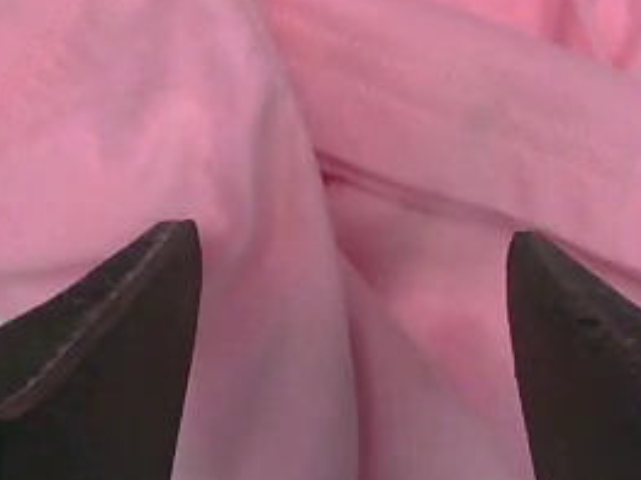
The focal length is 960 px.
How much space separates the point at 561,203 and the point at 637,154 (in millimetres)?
17

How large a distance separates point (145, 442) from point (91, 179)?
54mm

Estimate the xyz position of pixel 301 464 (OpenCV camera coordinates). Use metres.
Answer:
(-0.003, 0.041, 0.181)

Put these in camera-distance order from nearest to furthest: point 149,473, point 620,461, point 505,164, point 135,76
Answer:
point 620,461 < point 149,473 < point 135,76 < point 505,164

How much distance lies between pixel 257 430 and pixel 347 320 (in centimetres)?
2.5

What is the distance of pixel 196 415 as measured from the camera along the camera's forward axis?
0.577 feet

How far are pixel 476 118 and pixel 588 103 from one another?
0.022m

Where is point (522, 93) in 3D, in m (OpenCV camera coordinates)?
(0.037, -0.027, 0.173)

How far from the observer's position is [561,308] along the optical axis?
0.360 feet

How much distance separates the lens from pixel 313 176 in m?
0.156

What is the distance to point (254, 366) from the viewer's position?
0.169m

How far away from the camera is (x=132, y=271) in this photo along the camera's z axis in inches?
4.83

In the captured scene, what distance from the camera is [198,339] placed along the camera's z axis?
0.166 metres

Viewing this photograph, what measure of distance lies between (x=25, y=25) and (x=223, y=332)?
60mm

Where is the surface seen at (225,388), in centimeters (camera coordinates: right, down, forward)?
(-1.6, 2.6, 17.2)

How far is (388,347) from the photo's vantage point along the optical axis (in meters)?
0.188

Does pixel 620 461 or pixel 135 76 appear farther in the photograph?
pixel 135 76

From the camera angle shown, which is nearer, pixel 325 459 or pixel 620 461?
pixel 620 461

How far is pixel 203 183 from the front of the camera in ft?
0.505

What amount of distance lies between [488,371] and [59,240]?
0.308 ft

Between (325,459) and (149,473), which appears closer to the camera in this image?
(149,473)

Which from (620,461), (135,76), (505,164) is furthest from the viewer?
(505,164)

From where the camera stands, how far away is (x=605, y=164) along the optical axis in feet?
0.589
